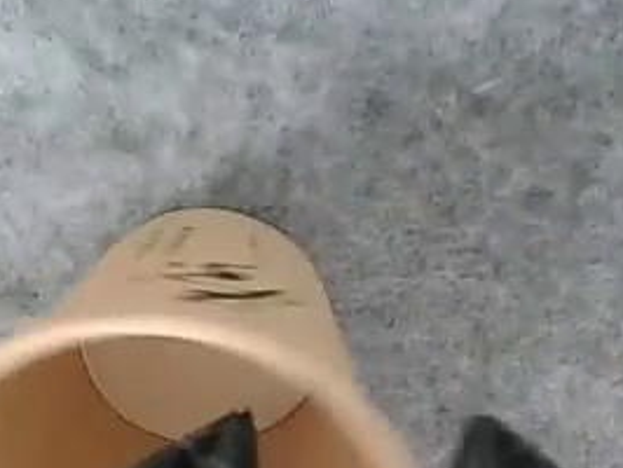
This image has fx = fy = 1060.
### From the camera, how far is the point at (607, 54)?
I'd say 21.1 centimetres.

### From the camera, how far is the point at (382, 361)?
I'd say 23.2 centimetres.

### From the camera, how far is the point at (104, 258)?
I'd say 20.5 centimetres.

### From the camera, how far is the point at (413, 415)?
I'd say 23.7 centimetres.

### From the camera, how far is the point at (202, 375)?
I'd say 22.9 centimetres.

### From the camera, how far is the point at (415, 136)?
I'd say 21.6 centimetres.

